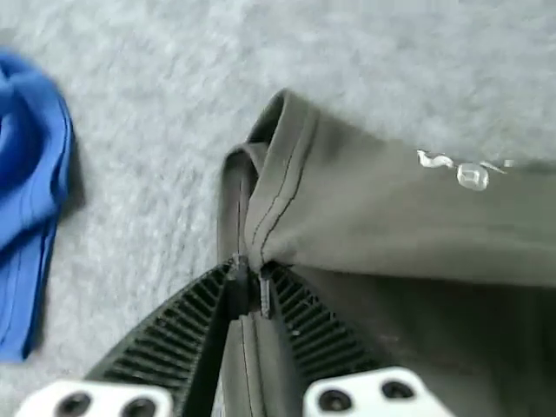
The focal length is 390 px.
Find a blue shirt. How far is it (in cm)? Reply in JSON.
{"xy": [26, 199], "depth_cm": 19.6}
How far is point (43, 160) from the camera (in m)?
0.21
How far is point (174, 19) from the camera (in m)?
0.22
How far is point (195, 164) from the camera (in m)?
0.21
